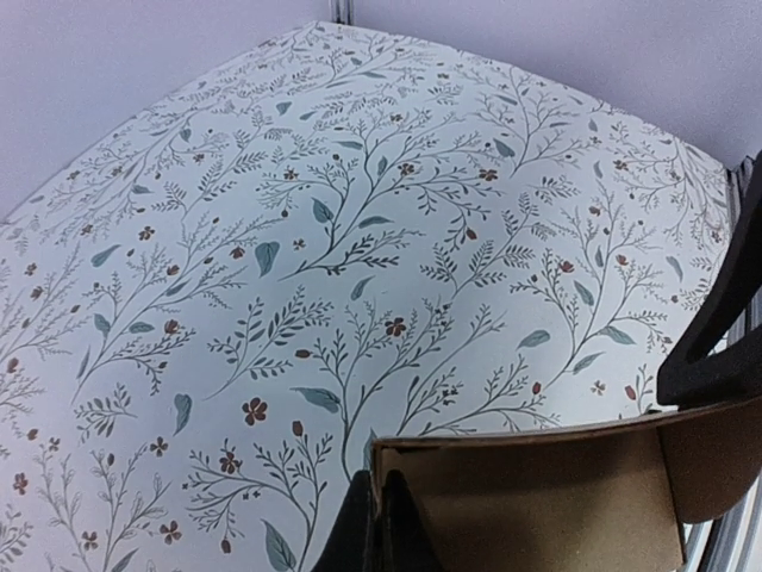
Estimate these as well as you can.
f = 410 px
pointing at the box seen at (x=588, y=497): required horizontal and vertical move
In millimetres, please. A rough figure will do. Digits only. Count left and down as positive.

[-69, 24]

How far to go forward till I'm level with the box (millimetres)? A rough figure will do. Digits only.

6

